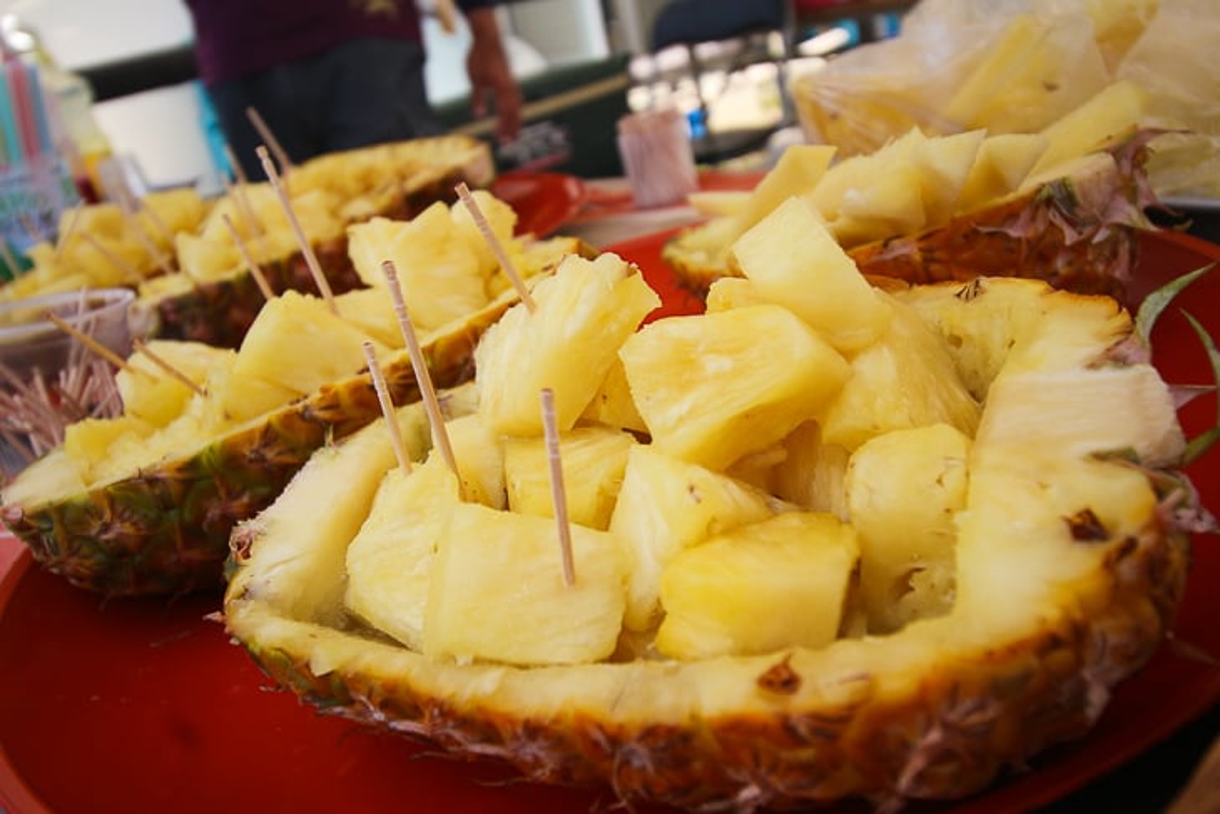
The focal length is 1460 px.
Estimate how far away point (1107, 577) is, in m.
0.25
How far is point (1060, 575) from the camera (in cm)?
25.0
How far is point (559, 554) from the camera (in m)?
0.29
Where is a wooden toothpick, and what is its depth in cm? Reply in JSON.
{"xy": [420, 370], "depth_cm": 30.9}
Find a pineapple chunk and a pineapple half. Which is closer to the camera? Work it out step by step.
Pineapple chunk: pixel (729, 381), depth ≈ 29.6 cm
Pineapple half: pixel (980, 233), depth ≈ 39.7 cm
Depths: 29.6 < 39.7
Closer: pineapple chunk
